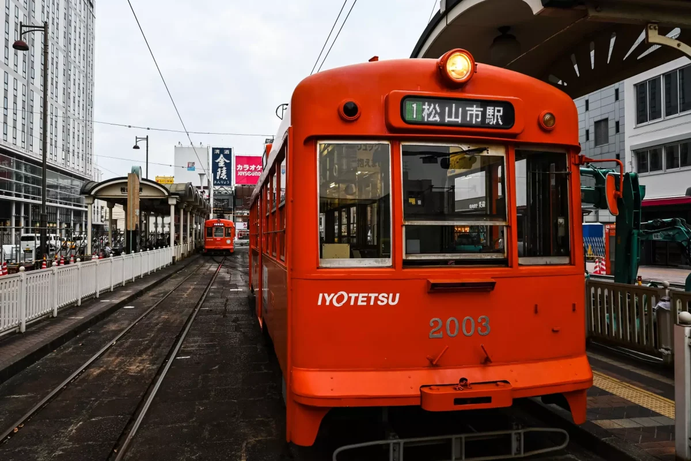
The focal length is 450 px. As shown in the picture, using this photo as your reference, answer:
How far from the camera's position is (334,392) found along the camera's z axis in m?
2.93

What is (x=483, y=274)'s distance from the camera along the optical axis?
3.16m

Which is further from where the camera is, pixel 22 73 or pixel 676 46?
pixel 22 73

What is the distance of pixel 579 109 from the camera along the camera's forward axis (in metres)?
27.0

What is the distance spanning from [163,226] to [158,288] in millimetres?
19520

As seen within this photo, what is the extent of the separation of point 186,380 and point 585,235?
18.5 m

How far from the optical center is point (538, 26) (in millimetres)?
5891

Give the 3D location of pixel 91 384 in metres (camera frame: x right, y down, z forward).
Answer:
(-3.01, 1.81, 5.30)

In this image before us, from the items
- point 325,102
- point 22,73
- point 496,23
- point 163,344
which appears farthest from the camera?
point 22,73

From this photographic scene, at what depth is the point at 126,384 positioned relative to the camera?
17.4ft

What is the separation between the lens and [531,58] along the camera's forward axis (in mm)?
6645

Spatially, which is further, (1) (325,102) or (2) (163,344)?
(2) (163,344)

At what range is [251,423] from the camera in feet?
13.9

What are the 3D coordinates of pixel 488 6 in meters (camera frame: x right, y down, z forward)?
(1.70, -2.67, 5.33)

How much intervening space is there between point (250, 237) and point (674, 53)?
8070 mm

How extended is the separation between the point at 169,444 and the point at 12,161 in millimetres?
36810

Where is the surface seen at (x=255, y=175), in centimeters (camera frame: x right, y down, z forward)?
(-742, -456, 3719)

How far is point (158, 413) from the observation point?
4.43 meters

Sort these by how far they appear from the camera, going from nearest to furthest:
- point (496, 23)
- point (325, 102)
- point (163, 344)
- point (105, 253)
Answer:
1. point (325, 102)
2. point (496, 23)
3. point (163, 344)
4. point (105, 253)

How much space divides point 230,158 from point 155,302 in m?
28.5

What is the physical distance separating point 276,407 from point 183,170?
60763mm

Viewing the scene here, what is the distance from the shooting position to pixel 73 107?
151 feet
